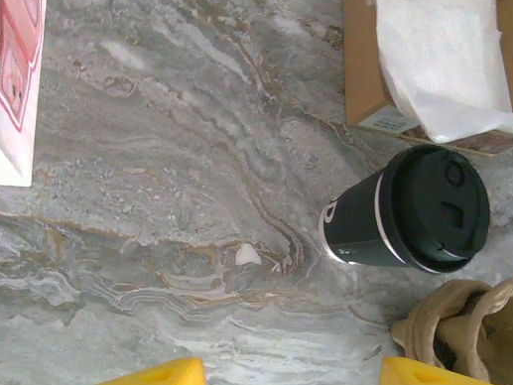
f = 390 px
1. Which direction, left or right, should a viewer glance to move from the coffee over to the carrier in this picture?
Right.
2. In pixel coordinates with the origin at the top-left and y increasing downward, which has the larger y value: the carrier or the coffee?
The carrier.
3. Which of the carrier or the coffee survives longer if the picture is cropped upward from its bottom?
The coffee.
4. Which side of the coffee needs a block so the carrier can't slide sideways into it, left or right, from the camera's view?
Right.
